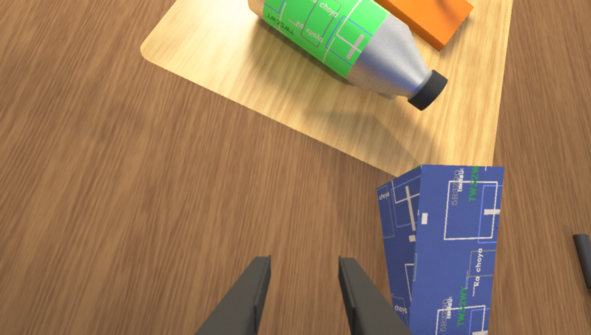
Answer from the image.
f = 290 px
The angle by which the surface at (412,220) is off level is 90 degrees.
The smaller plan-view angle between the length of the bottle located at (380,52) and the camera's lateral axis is 34 degrees.
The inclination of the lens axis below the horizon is 67 degrees.
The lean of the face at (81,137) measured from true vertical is 90 degrees.
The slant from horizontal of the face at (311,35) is 80 degrees.
